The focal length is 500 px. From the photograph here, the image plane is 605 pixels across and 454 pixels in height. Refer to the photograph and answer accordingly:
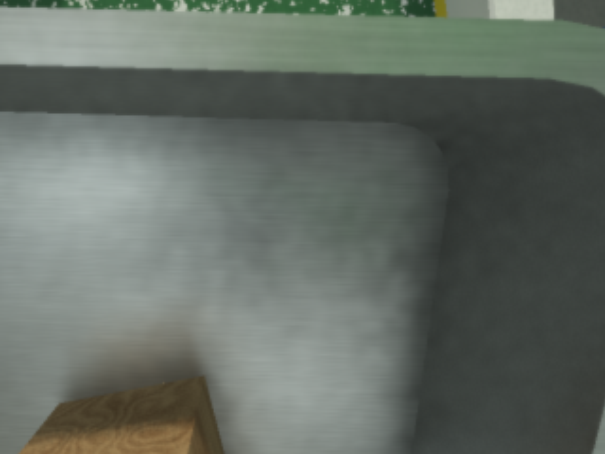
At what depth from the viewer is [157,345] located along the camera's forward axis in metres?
0.142

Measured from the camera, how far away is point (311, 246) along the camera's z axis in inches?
5.63

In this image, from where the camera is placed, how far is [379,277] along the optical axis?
14.6 cm

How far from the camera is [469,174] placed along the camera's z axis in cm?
13.1

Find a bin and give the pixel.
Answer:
[123, 261]

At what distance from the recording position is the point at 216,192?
0.454 ft

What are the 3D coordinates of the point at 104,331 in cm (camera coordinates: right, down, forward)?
(-5.9, 3.2, 13.9)

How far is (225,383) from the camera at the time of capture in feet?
0.476

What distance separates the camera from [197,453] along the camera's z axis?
11.2cm

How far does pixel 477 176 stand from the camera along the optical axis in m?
0.127
